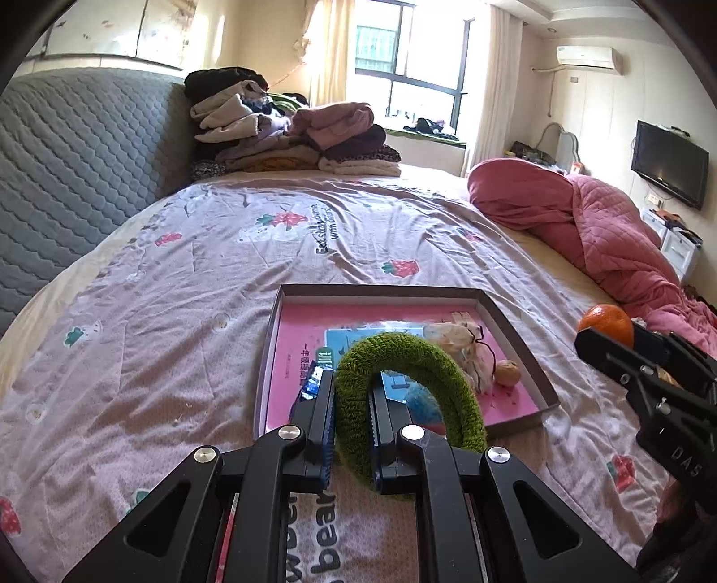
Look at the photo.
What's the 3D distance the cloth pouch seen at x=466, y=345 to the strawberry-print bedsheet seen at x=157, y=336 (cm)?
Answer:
36.9cm
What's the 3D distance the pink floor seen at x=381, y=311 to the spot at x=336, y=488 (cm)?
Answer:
24.2cm
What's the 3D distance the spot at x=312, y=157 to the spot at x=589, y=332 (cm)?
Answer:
127.1cm
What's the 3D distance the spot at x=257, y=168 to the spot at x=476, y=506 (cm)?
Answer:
132.1cm
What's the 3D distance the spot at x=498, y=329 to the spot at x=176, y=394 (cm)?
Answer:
40.7cm
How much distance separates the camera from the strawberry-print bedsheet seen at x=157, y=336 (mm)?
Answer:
284mm
